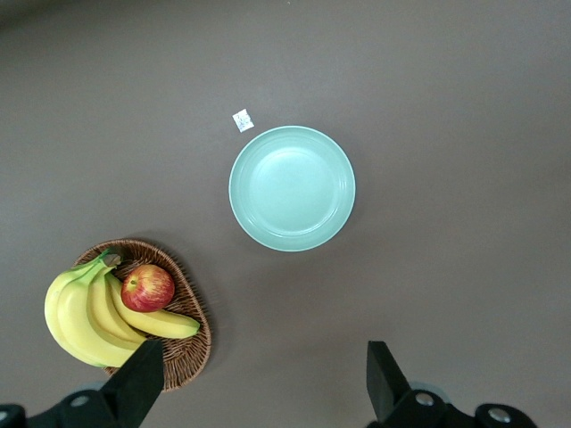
<question>Robot gripper fingers open to 8 cm: is the pale mint-green plate near 292,187 too wide to fit between them?</question>
<answer>Yes.</answer>
<question>the spot where the pale mint-green plate near 292,187 is: what camera-relative move (left/right, up/down, forward/back) gets the tiny white scrap near 244,119 there? (Unit: cm) Round it. Count right and down and forward as positive.</question>
<answer>(8, 11, 1)</answer>
<question>To get to the pale mint-green plate near 292,187 in this view, which way must the brown wicker basket near 192,343 slide, left or right?</question>
<answer>right</answer>
<question>To head to the tiny white scrap, should the brown wicker basket near 192,343 move down or up in the image?</question>
<answer>up</answer>
